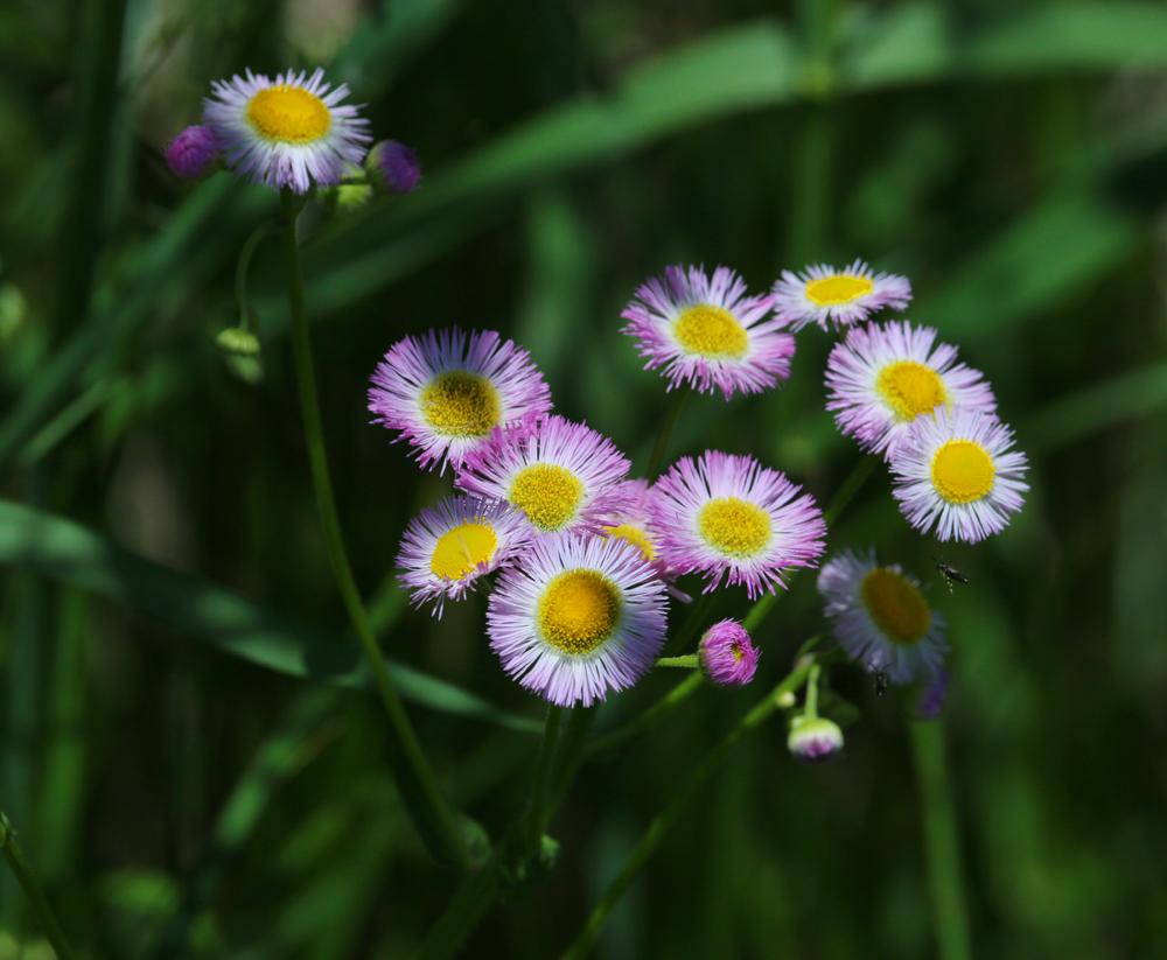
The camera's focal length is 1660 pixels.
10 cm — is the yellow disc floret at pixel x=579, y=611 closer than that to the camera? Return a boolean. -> False
